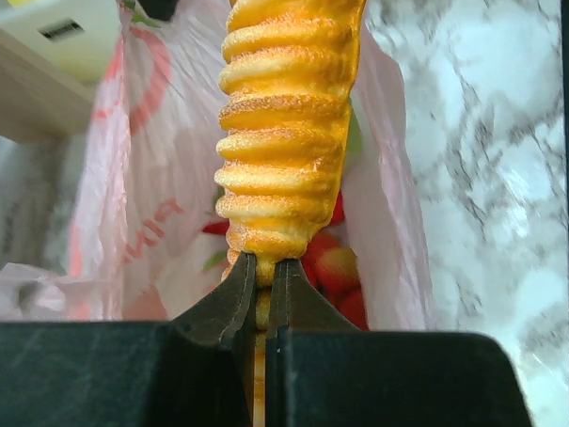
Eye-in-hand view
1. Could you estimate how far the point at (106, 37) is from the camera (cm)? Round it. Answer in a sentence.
In camera coordinates, the point at (106, 37) has a depth of 42 cm.
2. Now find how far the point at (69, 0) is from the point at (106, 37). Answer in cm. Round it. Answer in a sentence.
The actual distance between the point at (106, 37) and the point at (69, 0) is close to 6 cm.
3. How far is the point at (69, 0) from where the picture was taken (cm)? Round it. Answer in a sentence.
Seen from the camera, the point at (69, 0) lies at a depth of 35 cm.
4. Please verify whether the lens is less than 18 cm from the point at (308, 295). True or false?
True
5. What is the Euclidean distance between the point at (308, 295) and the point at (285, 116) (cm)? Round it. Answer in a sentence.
In the real scene, the point at (308, 295) and the point at (285, 116) are separated by 6 cm, point to point.
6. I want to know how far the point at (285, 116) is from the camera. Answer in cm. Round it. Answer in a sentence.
The camera's distance to the point at (285, 116) comes out to 12 cm.
